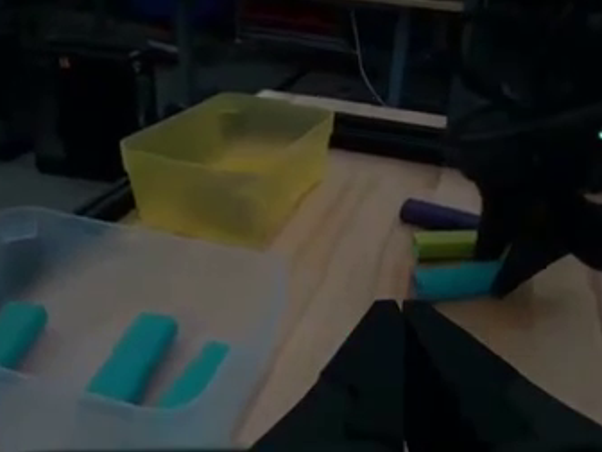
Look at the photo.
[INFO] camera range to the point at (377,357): 8 cm
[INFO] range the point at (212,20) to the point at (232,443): 384 cm
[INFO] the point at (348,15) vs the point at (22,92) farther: the point at (348,15)
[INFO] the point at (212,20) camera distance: 382 cm
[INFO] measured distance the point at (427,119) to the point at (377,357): 71 cm
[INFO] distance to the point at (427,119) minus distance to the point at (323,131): 19 cm
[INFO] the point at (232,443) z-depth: 30 cm
